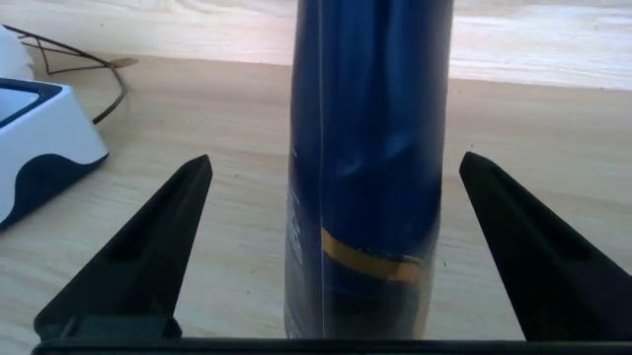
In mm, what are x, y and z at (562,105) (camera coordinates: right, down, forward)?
(270, -79, 352)

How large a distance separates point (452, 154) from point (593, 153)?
123 millimetres

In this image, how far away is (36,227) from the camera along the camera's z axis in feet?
0.748

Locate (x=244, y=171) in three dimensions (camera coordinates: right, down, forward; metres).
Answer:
(-0.061, -0.005, 0.275)

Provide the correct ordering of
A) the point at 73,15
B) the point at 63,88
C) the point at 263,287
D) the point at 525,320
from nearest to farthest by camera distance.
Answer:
the point at 525,320
the point at 263,287
the point at 63,88
the point at 73,15

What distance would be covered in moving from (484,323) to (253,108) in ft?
0.973

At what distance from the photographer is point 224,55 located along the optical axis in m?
0.495

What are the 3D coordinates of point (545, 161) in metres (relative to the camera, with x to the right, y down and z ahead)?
(0.198, -0.014, 0.277)

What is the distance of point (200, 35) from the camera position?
1.591 ft

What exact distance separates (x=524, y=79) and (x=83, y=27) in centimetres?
66.7

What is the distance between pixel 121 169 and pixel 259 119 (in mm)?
138

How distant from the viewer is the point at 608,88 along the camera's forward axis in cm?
37.5

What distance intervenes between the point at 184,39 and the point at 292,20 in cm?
18.2

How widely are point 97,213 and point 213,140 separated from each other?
118 mm

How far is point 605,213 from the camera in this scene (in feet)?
0.751

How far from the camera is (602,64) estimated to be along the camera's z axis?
14.27 inches

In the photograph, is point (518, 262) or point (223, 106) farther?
point (223, 106)

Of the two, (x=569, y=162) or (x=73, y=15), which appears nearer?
(x=569, y=162)

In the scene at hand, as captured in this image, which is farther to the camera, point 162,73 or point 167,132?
point 162,73

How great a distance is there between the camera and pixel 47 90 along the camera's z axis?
0.245 m

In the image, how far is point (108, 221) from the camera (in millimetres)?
231

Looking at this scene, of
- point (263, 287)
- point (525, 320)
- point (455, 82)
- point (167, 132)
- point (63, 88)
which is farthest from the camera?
point (455, 82)

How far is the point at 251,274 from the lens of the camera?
195mm
